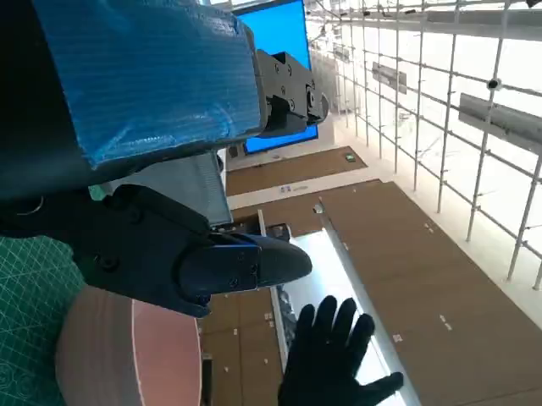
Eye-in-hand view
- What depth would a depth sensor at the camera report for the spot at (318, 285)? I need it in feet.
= 10
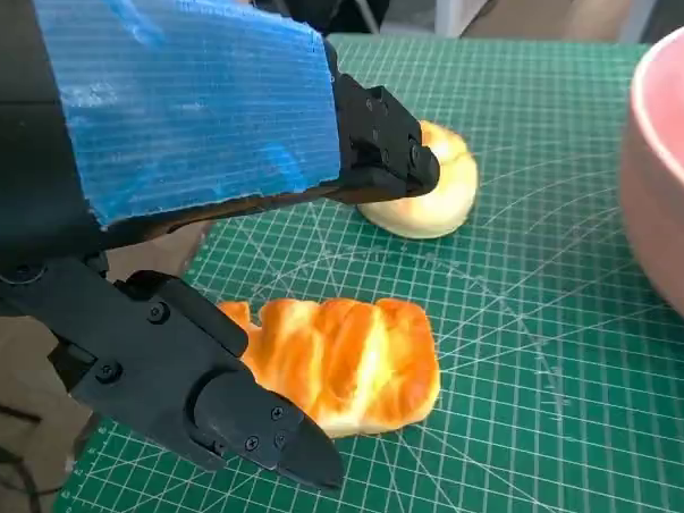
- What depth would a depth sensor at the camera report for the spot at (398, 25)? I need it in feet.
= 6
